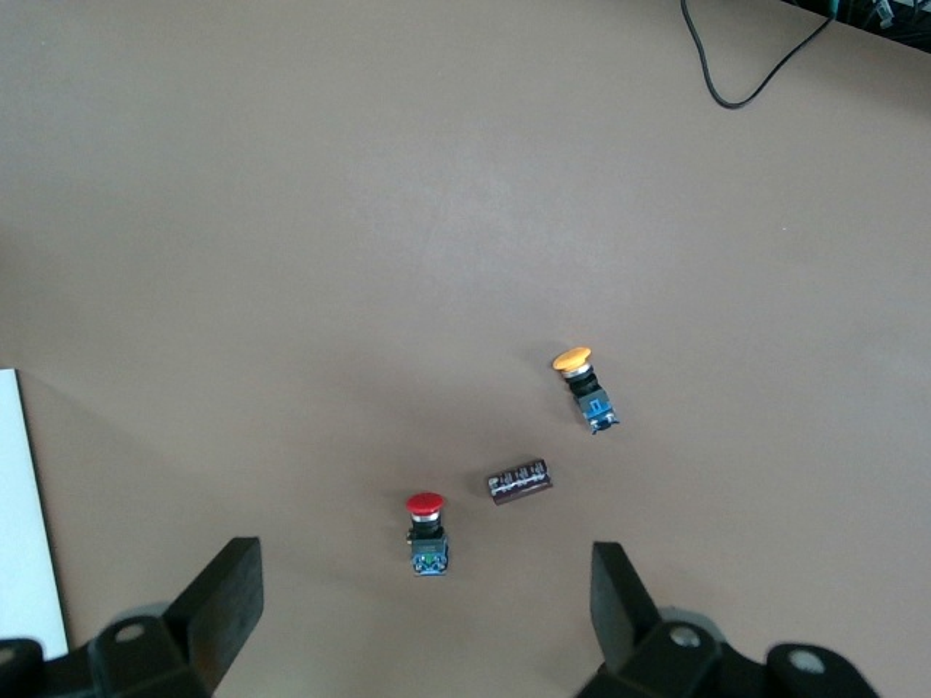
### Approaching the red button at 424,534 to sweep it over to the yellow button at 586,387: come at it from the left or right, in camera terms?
Left

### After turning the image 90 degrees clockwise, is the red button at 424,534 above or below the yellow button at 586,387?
Above

